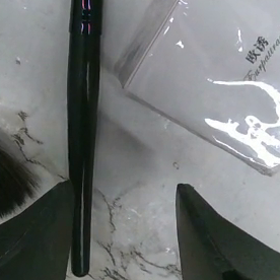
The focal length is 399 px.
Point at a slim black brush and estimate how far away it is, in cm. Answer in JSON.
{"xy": [84, 97], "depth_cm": 15.0}
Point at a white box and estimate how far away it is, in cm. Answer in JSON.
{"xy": [251, 66], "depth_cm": 11.2}
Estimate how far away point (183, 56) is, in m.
0.109
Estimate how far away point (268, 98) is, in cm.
11.6
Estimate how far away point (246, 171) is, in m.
0.176
